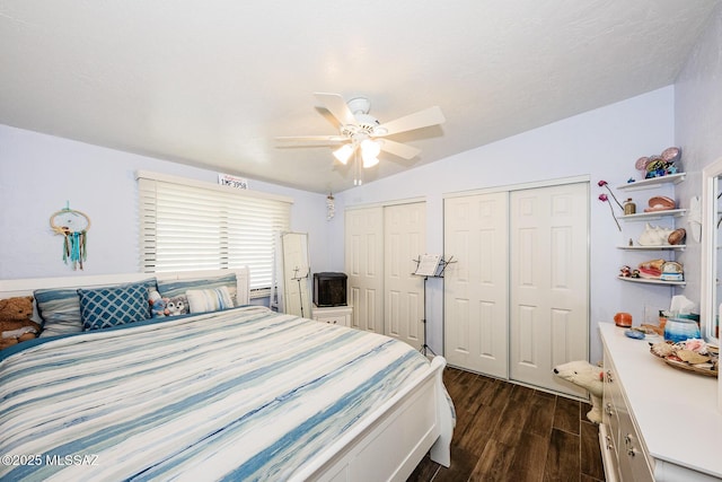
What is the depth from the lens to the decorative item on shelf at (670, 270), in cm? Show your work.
Edge pixels: (660, 275), (684, 275)
True size parallel to the image plane ≈ 16.3 cm
Apparent size = 684 - 660 = 24 px
Focal length ≈ 280 px
Depth = focal length × true size / apparent size = 280 × 16.3 / 24 = 190.2 cm
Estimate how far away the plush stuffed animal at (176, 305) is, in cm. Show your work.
Edge pixels: (166, 305), (188, 305)
True size parallel to the image plane ≈ 19.8 cm
Apparent size = 188 - 166 = 22 px
Depth = focal length × true size / apparent size = 280 × 19.8 / 22 = 252.0 cm
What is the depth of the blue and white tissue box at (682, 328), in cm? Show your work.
Edge pixels: (663, 329), (700, 330)
True size parallel to the image plane ≈ 19.3 cm
Apparent size = √((700 - 663)² + (330 - 329)²) = 37 px
Depth = focal length × true size / apparent size = 280 × 19.3 / 37 = 146.1 cm
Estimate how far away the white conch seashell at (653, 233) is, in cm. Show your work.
Edge pixels: (637, 242), (673, 230)
True size parallel to the image plane ≈ 28.3 cm
Apparent size = √((673 - 637)² + (242 - 230)²) = 38 px
Depth = focal length × true size / apparent size = 280 × 28.3 / 38 = 208.5 cm
